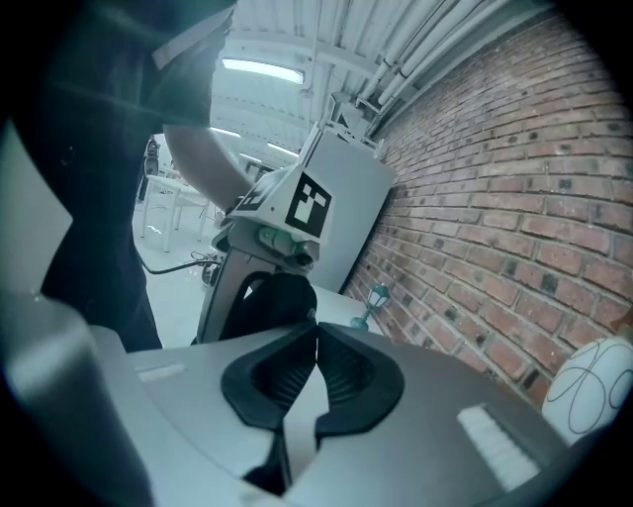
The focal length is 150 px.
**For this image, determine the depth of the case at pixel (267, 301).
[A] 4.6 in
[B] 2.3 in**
A

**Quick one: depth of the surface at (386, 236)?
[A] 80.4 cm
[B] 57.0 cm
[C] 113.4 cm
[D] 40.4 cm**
A

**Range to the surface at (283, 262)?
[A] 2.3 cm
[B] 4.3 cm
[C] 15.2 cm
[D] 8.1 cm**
C

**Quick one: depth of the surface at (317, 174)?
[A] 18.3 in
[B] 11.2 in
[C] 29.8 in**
C

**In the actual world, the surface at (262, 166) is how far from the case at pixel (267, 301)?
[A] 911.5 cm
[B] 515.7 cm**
B

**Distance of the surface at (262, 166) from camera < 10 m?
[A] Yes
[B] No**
A

